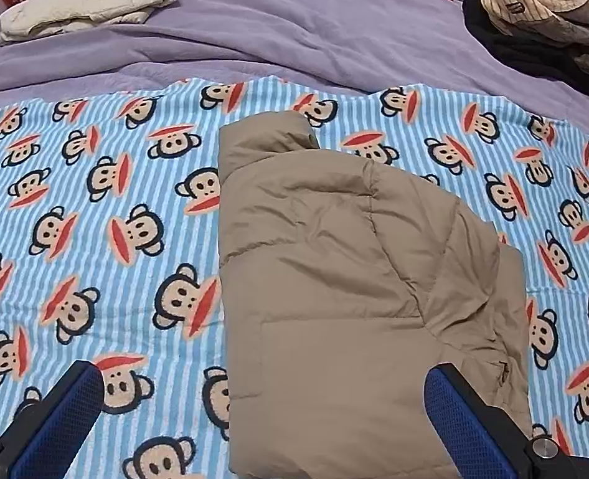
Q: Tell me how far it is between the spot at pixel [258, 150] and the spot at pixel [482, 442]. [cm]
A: 35.0 cm
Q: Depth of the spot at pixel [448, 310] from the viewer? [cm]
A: 30.5 cm
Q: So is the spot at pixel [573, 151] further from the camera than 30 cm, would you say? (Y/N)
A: Y
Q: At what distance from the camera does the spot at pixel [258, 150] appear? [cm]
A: 38.6 cm
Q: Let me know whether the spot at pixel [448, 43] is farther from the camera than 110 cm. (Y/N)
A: N
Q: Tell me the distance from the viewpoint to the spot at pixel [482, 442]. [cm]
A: 7.7 cm
